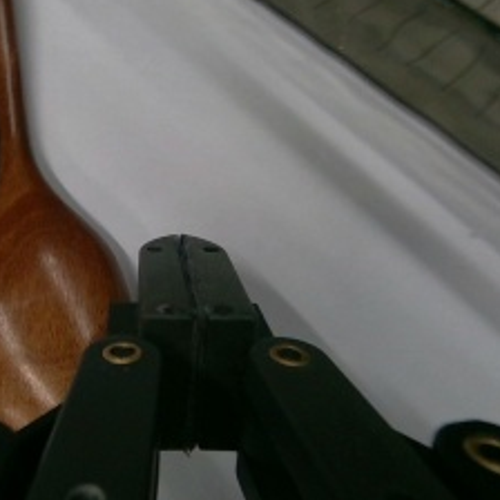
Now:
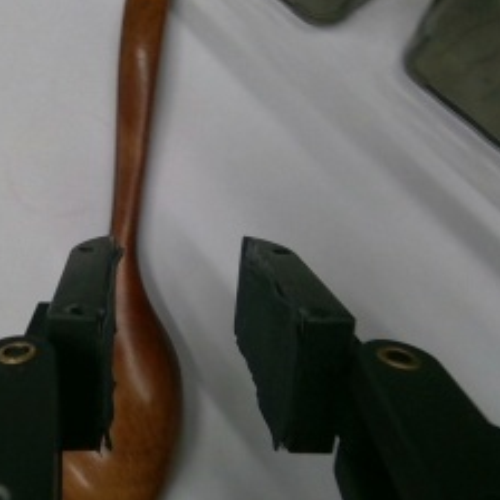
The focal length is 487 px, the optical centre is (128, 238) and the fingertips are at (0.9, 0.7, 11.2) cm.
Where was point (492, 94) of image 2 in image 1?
[323, 4]
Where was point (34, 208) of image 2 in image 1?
out of view
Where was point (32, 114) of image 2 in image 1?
out of view
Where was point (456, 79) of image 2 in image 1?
out of view
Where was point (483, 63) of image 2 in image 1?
out of view
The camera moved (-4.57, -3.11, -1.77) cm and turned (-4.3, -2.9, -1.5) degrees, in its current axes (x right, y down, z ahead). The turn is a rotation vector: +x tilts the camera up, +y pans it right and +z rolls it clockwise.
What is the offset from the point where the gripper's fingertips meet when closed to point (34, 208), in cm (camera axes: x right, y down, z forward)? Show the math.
Match in image 1: out of view, so can't triangulate
Depth ≈ 15.9 cm
Right of the camera = (x − centre x) × depth ÷ focal length = (34 − 128) × 15.9 ÷ 487 = -3.1 cm
Down from the camera = (y − centre y) × depth ÷ focal length = (208 − 238) × 15.9 ÷ 487 = -1.0 cm
From the fingertips = (right, down, depth) − fingertips = (-3.1, -1.0, 15.9) − (0.9, 0.7, 11.2) = (-4.0, -1.7, 4.7) cm
Between the fingers? no
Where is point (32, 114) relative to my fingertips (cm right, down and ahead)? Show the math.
Match in image 1: out of view, so can't triangulate
Depth ≈ 17.0 cm
Right of the camera = (x − centre x) × depth ÷ focal length = (32 − 128) × 17.0 ÷ 487 = -3.4 cm
Down from the camera = (y − centre y) × depth ÷ focal length = (114 − 238) × 17.0 ÷ 487 = -4.3 cm
From the fingertips = (right, down, depth) − fingertips = (-3.4, -4.3, 17.0) − (0.9, 0.7, 11.2) = (-4.3, -5.0, 5.8) cm
Between the fingers? no
